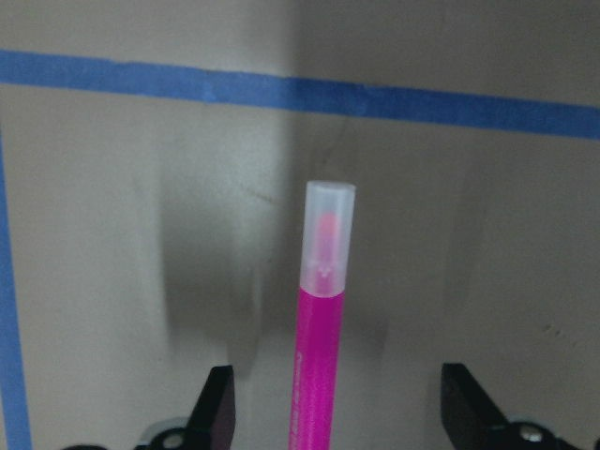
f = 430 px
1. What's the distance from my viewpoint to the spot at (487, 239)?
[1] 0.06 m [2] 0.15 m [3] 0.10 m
2
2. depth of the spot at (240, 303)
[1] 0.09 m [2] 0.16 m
2
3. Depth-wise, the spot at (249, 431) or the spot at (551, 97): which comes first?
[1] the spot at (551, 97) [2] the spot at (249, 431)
1
